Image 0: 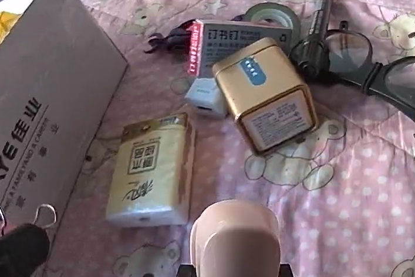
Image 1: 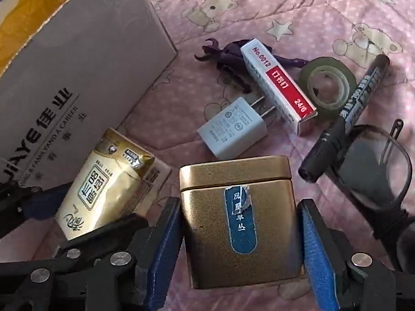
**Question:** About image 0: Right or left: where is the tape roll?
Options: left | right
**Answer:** right

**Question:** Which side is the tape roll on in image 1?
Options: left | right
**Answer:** right

